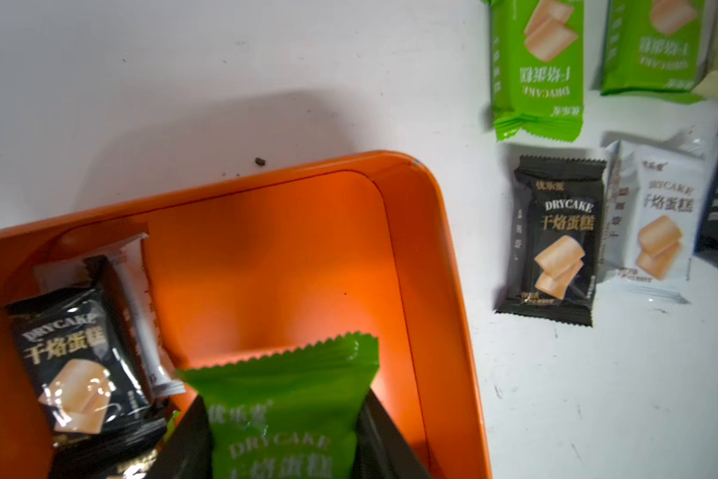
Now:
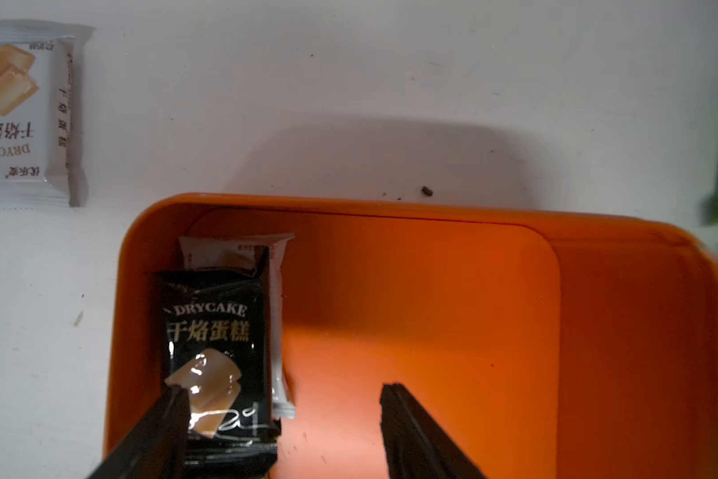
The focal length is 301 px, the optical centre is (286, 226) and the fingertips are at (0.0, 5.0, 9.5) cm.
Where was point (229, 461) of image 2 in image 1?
[125, 446]
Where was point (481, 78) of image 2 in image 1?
[284, 46]
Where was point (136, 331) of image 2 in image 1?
out of view
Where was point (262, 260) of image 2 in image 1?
[98, 270]
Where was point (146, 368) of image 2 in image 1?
[17, 395]
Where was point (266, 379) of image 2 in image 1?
[132, 371]
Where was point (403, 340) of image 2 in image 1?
[268, 292]
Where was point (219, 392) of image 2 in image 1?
[93, 393]
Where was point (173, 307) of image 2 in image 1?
[23, 335]
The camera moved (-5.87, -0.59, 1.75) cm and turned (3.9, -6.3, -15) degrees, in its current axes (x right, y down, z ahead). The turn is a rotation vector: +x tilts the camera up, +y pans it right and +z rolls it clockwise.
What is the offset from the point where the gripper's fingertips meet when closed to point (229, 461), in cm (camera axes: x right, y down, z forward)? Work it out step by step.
In image 1: (125, 446)
Lens distortion: small
Corrected for the turn = (125, 446) rotated by (-3.9, 6.3, 15) degrees = (107, 419)
Disparity in x = 107 − 229 = -122 px
Pixels from centre = 107 − 286 = -179 px
Depth = (focal length × move right − pixels from centre × move ahead) / disparity = (301 × (-5.87) − (-179) × 1.75) / (-122) = (-1766.87 − (-313.25)) / (-122) = -1453.62 / (-122) = 11.9 cm
Right of the camera ≈ -2.3 cm
Down from the camera ≈ 8.7 cm
From the fingertips = (right, down, depth) − fingertips = (-2.3, 8.7, 11.9) − (0.0, 5.0, 9.5) = (-2.3, 3.7, 2.4) cm
Between the fingers? no
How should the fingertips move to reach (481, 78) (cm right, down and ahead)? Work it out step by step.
In image 1: (284, 46)
Lens distortion: small
Corrected for the turn = (284, 46) rotated by (-3.9, 6.3, 15) degrees = (359, 80)
Disparity in x = 359 − 481 = -122 px
Pixels from centre = 359 − 286 = 73 px
Depth = (focal length × move right − pixels from centre × move ahead) / disparity = (301 × (-5.87) − 73 × 1.75) / (-122) = (-1766.87 − 127.75) / (-122) = -1894.62 / (-122) = 15.5 cm
Right of the camera ≈ 10.1 cm
Down from the camera ≈ -7.2 cm
From the fingertips = (right, down, depth) − fingertips = (10.1, -7.2, 15.5) − (0.0, 5.0, 9.5) = (10.1, -12.2, 6.0) cm
Between the fingers? no
